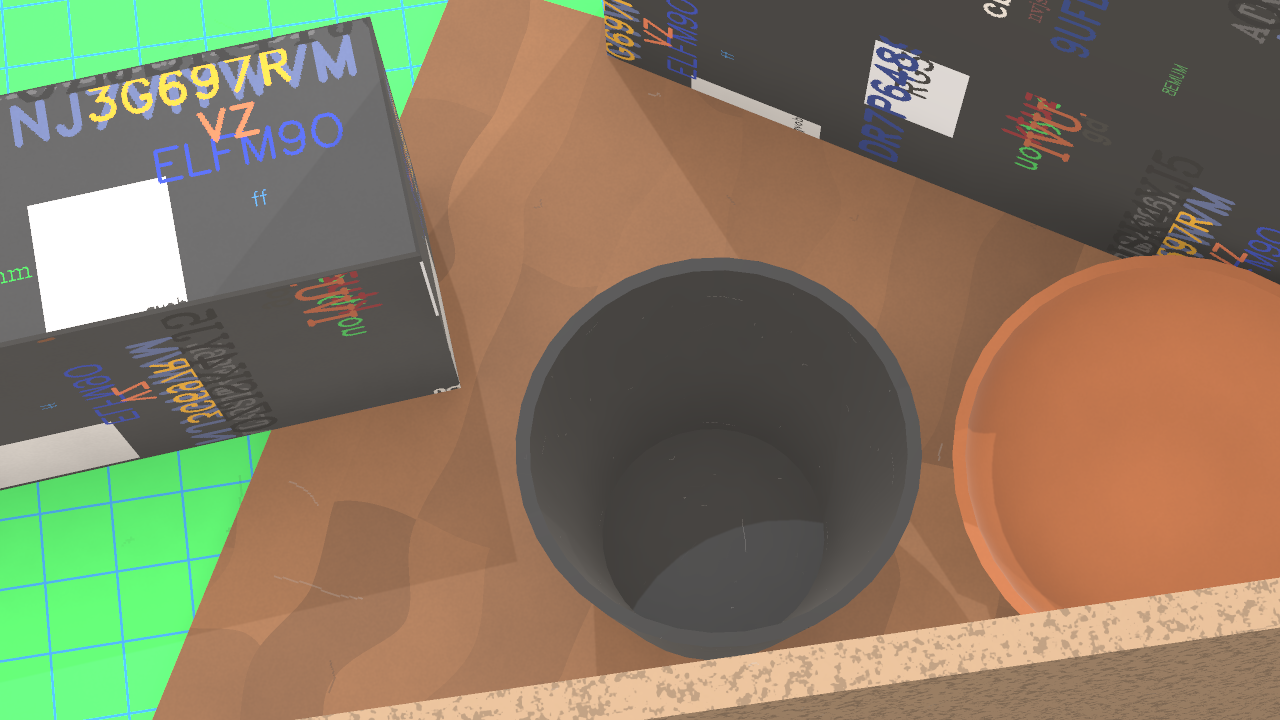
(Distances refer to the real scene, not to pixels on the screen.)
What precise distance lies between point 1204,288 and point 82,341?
26.3 centimetres

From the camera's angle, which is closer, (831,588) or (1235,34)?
(1235,34)

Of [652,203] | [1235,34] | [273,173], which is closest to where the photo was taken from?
[1235,34]

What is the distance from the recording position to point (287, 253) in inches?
18.40

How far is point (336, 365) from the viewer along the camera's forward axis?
518 millimetres

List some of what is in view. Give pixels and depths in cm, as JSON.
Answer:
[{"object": "bowl", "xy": [1126, 436], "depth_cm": 54.3}]

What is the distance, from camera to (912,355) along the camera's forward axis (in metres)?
0.555

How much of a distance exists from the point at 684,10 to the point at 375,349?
112mm

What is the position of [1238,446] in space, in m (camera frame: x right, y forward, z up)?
(0.146, 0.541, -0.021)

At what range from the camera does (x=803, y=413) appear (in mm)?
520

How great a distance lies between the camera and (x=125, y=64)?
58.6cm

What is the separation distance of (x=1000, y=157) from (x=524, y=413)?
14.5 cm

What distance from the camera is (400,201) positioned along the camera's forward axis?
1.544 feet

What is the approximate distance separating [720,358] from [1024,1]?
0.108 meters

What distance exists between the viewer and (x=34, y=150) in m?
0.476

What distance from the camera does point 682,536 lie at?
0.537 metres

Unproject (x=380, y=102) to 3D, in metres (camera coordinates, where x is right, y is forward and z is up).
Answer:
(-0.056, 0.478, 0.055)

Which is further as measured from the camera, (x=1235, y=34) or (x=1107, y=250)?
(x=1107, y=250)
